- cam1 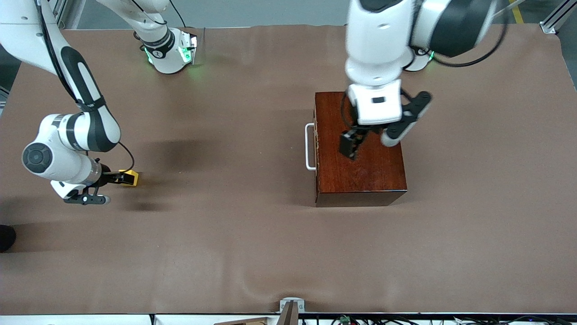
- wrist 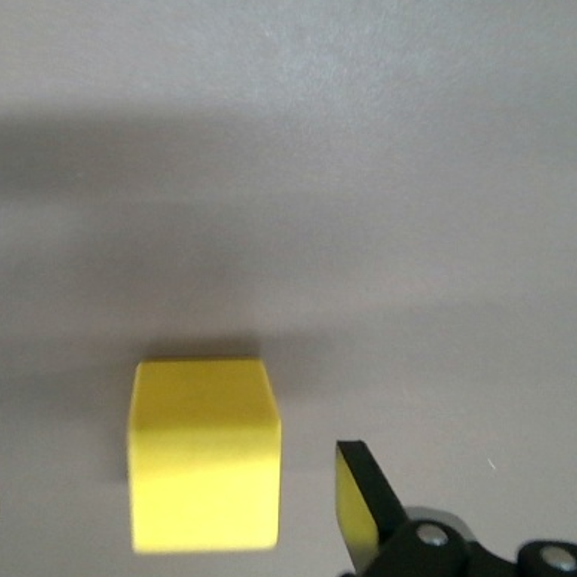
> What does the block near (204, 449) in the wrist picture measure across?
1.9 in
